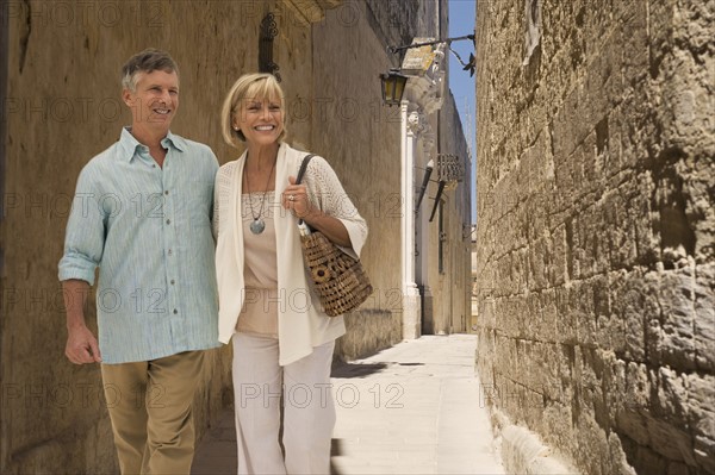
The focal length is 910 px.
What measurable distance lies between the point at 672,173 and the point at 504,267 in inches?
129

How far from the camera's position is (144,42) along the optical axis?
530 cm

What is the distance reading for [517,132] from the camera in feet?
15.9

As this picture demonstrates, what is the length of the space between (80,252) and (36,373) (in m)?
1.08

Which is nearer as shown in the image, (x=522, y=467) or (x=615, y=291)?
(x=615, y=291)

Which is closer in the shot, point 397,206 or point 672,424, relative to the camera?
point 672,424

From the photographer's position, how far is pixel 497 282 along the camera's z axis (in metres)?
6.00

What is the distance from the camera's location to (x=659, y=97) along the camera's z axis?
2.30 m

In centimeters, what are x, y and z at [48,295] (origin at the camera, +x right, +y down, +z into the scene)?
(-134, 25, 395)

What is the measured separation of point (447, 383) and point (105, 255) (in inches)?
278

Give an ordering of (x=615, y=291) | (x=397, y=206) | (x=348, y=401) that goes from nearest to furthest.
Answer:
(x=615, y=291)
(x=348, y=401)
(x=397, y=206)

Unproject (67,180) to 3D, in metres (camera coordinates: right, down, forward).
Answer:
(-1.33, -0.26, 4.18)

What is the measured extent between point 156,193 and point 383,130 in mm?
15180

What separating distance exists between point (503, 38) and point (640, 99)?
10.9ft

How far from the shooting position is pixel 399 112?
66.5 feet

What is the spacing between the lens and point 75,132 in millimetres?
4285

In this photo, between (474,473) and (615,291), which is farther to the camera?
(474,473)

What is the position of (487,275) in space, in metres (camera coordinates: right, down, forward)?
(0.99, 0.29, 6.91)

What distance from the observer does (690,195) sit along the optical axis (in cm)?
212

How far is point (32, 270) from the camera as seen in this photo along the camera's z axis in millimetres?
3832

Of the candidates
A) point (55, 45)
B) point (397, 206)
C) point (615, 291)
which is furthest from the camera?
point (397, 206)

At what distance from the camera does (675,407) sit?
2.16 m

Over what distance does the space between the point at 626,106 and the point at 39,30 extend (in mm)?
2530
